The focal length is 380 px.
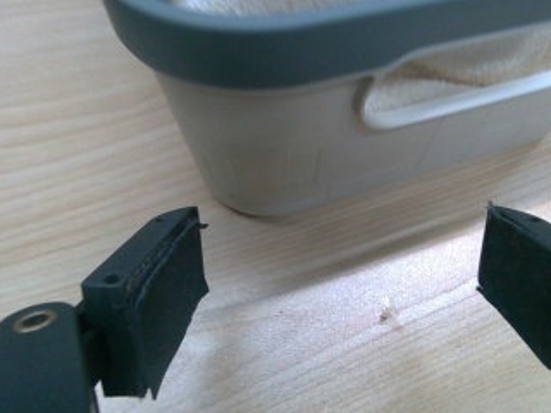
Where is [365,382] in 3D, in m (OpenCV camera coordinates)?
(0.030, 0.059, 0.123)

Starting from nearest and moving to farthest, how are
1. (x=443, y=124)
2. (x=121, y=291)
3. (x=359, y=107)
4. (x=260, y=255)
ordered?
(x=121, y=291) < (x=359, y=107) < (x=443, y=124) < (x=260, y=255)

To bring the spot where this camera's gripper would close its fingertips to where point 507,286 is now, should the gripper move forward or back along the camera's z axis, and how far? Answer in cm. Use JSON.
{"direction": "back", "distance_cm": 3.0}

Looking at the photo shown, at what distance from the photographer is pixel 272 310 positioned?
13.6 cm

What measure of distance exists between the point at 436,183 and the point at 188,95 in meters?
0.117

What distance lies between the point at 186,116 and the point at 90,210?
7.9cm

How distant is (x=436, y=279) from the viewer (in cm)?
14.0

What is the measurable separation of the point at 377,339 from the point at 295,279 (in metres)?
0.037

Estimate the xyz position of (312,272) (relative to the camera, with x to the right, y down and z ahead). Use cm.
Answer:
(1.4, 2.5, 14.3)

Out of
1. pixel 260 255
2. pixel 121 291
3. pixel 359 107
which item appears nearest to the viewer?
pixel 121 291

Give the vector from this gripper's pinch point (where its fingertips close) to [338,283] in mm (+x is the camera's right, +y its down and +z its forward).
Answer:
(6, 22, 28)

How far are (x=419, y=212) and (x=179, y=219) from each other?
0.106m

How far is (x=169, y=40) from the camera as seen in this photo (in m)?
0.077

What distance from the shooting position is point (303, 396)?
122 millimetres

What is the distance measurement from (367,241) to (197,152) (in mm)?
74

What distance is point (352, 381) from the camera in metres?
0.123

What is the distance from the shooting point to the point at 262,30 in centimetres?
7.1

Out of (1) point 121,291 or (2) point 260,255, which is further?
(2) point 260,255

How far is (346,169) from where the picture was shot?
130 mm

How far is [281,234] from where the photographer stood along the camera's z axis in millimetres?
152

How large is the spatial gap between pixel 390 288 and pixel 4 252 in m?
0.149

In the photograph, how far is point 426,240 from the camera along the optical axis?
0.487 feet

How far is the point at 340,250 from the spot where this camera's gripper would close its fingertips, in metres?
0.037

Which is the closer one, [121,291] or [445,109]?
[121,291]

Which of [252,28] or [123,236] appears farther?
[123,236]

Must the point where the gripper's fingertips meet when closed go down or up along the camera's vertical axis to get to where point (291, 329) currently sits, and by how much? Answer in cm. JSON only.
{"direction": "down", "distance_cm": 3.6}

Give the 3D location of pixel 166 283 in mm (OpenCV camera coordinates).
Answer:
(-22, 16, 79)
